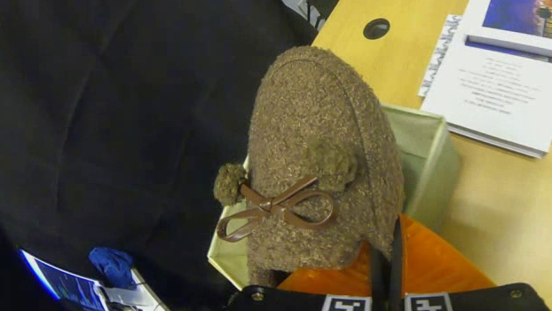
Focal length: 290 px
Q1. Estimate how far from the lens the pale storage box at (431, 155) is. Tell me briefly.
A1. Maybe 20.4 cm.

Q2. Quick one: the spot at pixel (369, 164) or the spot at pixel (290, 42), which is farther out from the camera? Tell me briefly.
A2. Looks like the spot at pixel (290, 42).

Q3. From the camera's point of view, which is nearer: the spot at pixel (490, 267) or the spot at pixel (259, 257)? Answer in a sentence.
A3. The spot at pixel (259, 257) is nearer the lens.

Q4. Could you tell me how far apart the spot at pixel (490, 267) and the pale storage box at (431, 155) really are? Tell me briefly.
A4. Approximately 22.0 cm.

